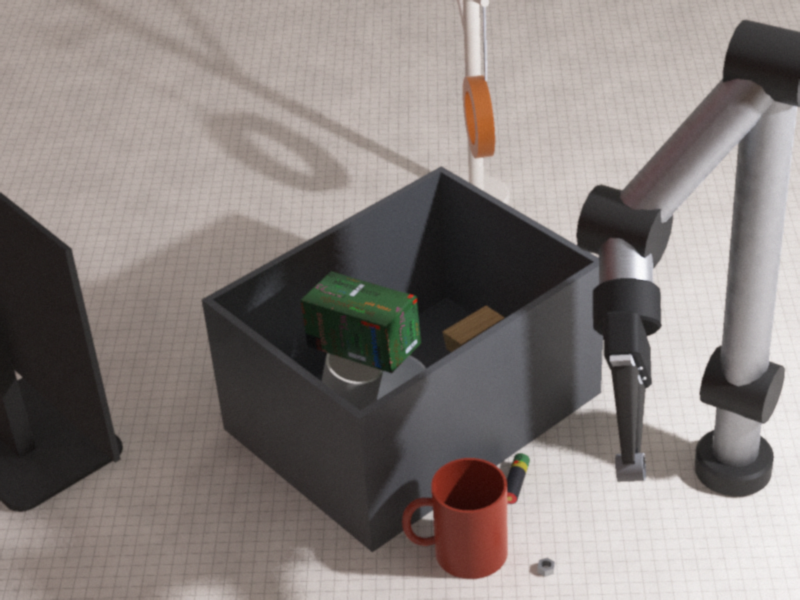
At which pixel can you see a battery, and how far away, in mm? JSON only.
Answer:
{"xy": [516, 476], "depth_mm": 1967}

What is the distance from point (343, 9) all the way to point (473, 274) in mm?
932

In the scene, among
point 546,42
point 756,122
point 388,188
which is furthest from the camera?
point 546,42

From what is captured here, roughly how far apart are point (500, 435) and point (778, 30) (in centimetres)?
64.5

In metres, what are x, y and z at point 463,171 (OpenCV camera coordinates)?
(0.101, -0.203, 2.521)

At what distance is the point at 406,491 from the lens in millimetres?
1900

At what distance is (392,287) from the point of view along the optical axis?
218.0cm

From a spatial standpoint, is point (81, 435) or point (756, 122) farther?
point (81, 435)

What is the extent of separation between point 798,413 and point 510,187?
2.077 feet

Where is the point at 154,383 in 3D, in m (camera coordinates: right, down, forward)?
(-0.334, 0.114, 2.170)

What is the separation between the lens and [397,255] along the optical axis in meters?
2.16

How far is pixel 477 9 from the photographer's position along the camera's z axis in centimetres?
224.3

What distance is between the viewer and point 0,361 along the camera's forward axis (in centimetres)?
196.0

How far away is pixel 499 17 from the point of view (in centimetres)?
289.4

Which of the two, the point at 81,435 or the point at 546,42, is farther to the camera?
the point at 546,42

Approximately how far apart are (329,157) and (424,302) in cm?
42.9

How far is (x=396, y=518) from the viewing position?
6.274ft

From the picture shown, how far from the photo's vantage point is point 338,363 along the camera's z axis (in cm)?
201.8
